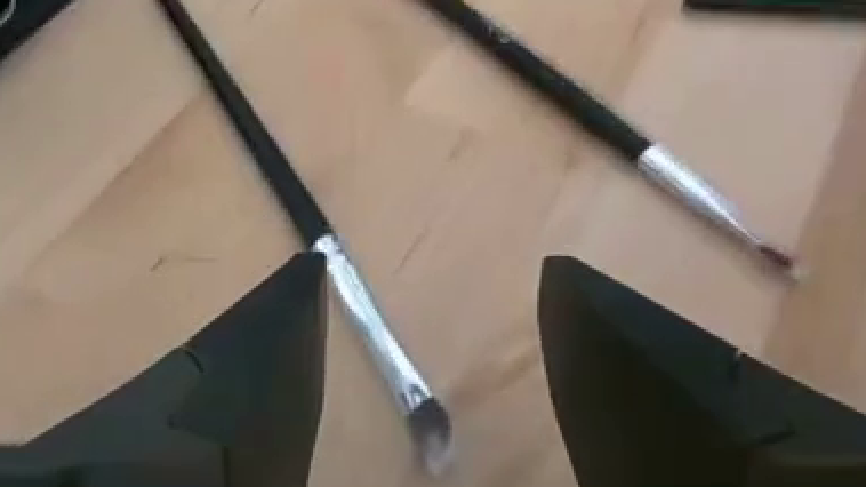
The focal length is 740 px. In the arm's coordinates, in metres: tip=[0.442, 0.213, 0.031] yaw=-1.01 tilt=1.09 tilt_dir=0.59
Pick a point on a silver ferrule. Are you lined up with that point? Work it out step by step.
Silver ferrule: at (410, 387)
Spot straight below the gripper: (444, 428)
Offset right in the image ~ -0.006 m
Offset up in the image ~ 0.007 m
Image right, in the arm's axes = (cos(yaw), sin(yaw)) = (cos(-1.01), sin(-1.01)) = (0.532, -0.847)
Image up, in the arm's axes = (-sin(yaw), cos(yaw)) = (0.847, 0.532)
Move = offset right * image right + offset up * image up = -0.006 * (0.532, -0.847) + 0.007 * (0.847, 0.532) = (0.003, 0.009) m
New position = tip + move = (0.442, 0.213) + (0.003, 0.009) = (0.445, 0.222) m
Length of the move = sqrt(0.003**2 + 0.009**2) = 0.009 m
Lined up (within 0.02 m)? 0.009 < 0.02, so yes
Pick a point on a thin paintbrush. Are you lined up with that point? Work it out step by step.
Thin paintbrush: at (659, 165)
Spot straight below the gripper: (444, 428)
Offset right in the image ~ 0.050 m
Offset up in the image ~ 0.055 m
Image right, in the arm's axes = (cos(yaw), sin(yaw)) = (cos(-1.01), sin(-1.01)) = (0.532, -0.847)
Image up, in the arm's axes = (-sin(yaw), cos(yaw)) = (0.847, 0.532)
Move = offset right * image right + offset up * image up = 0.050 * (0.532, -0.847) + 0.055 * (0.847, 0.532) = (0.073, -0.013) m
New position = tip + move = (0.442, 0.213) + (0.073, -0.013) = (0.515, 0.200) m
Length of the move = sqrt(0.073**2 + (-0.013)**2) = 0.074 m
Lined up (within 0.02 m)? 0.074 >= 0.02, so no
